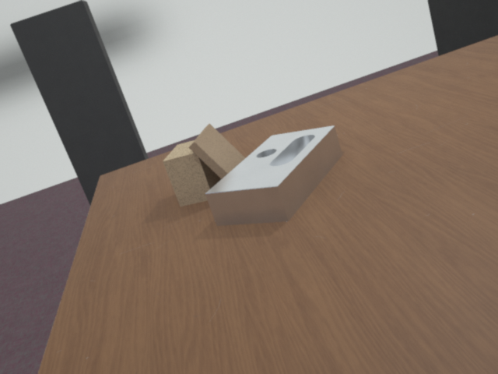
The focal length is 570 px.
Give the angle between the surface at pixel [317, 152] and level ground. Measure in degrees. approximately 90°
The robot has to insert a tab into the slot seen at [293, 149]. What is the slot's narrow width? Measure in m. approximately 0.028 m
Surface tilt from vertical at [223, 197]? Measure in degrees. approximately 0°
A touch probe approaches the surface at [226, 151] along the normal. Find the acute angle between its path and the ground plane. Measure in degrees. approximately 29°
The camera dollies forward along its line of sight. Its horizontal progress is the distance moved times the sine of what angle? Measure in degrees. approximately 71°
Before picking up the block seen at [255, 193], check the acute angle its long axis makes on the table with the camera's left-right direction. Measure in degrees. approximately 62°
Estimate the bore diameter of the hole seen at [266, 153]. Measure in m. approximately 0.025 m
